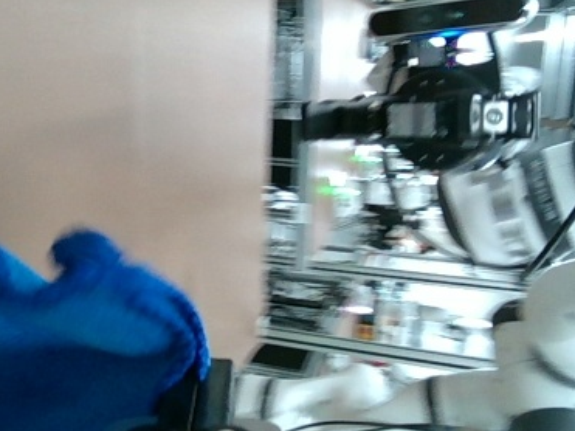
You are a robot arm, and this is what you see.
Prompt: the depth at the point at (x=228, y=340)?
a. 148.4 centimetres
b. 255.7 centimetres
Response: a

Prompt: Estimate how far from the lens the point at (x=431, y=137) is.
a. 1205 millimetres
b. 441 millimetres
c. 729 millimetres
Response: b

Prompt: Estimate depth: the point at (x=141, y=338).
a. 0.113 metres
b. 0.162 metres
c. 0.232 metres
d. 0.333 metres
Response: b

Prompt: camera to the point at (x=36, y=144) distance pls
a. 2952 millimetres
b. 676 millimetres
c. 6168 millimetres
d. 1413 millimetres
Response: b

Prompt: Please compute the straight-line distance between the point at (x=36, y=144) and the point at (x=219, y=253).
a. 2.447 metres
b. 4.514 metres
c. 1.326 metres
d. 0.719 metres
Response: d

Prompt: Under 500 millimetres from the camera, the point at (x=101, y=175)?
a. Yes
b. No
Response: b

